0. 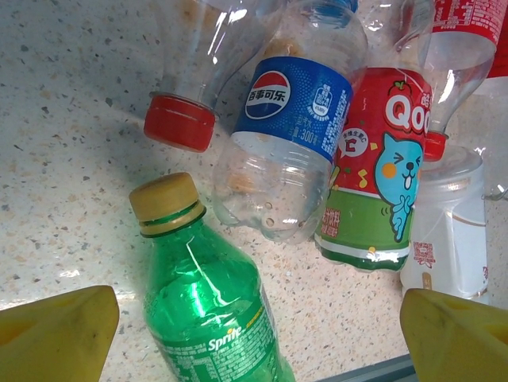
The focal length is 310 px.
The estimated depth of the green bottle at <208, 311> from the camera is 13 cm.
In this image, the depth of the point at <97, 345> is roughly 8 cm.
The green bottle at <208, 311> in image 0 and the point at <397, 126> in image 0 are 14 cm apart.
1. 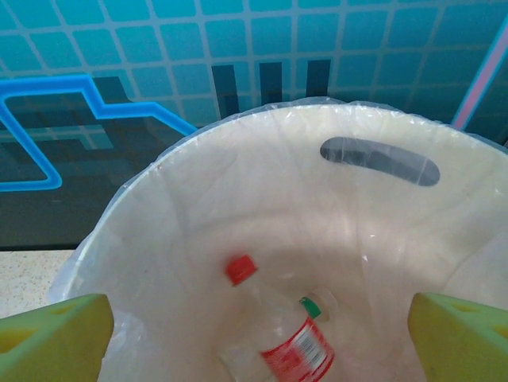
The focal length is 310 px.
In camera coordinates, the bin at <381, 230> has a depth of 27 cm.
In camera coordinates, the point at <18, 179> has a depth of 39 cm.
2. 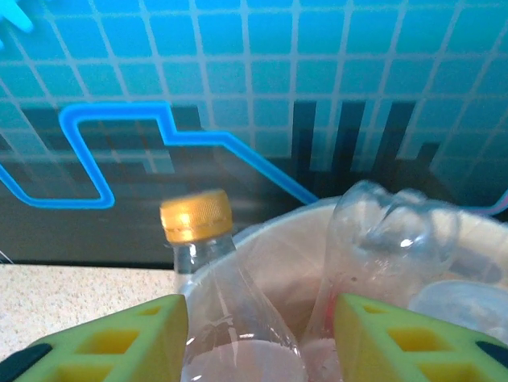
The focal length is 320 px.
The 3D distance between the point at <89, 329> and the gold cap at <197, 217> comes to 7 cm.
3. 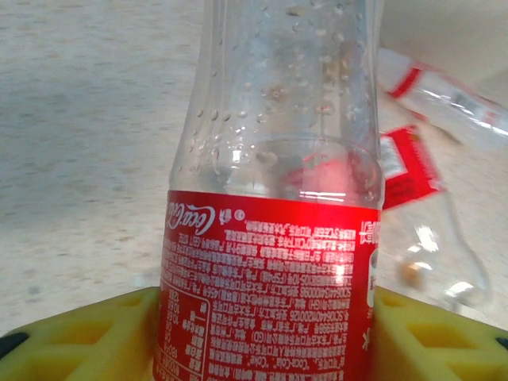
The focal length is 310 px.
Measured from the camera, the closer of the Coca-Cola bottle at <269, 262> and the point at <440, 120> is the Coca-Cola bottle at <269, 262>.
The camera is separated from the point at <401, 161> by 26 cm.
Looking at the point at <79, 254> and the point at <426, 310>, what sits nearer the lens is the point at <426, 310>.
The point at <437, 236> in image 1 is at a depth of 23 cm.
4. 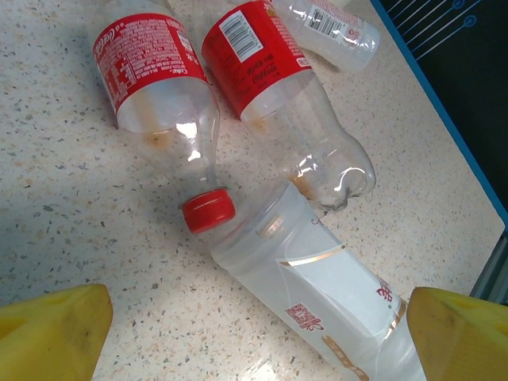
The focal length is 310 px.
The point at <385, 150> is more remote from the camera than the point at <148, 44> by 21 cm.
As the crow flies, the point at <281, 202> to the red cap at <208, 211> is 4 cm.
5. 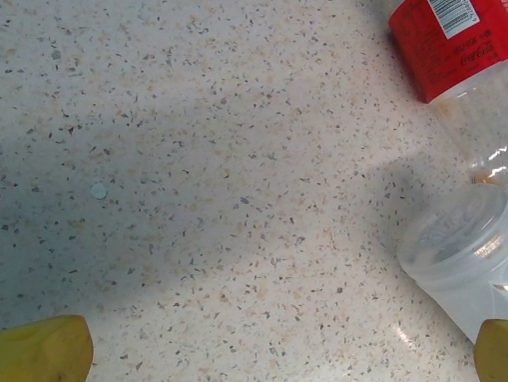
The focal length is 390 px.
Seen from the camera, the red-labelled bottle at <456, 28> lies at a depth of 23 cm.
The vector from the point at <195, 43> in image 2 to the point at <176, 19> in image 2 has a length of 2 cm.
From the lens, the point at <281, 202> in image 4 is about 17 cm away.
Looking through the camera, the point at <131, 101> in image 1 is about 31 cm away.
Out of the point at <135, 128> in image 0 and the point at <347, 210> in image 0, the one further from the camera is the point at <347, 210> in image 0.
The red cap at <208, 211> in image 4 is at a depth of 17 cm.
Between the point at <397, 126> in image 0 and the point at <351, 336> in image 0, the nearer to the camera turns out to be the point at <397, 126> in image 0.
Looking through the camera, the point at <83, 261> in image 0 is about 16 cm away.
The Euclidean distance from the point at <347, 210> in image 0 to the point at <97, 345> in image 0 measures 15 cm.
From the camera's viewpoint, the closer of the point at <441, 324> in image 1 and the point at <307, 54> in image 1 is the point at <441, 324> in image 1.
